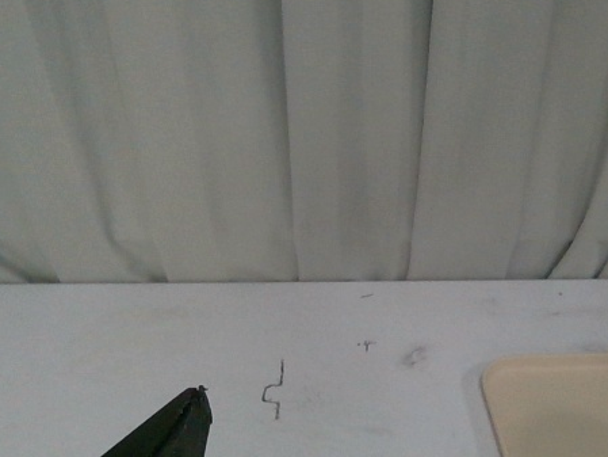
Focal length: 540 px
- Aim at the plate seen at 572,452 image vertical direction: down
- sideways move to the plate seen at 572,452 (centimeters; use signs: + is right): +14
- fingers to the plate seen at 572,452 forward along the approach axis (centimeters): 20
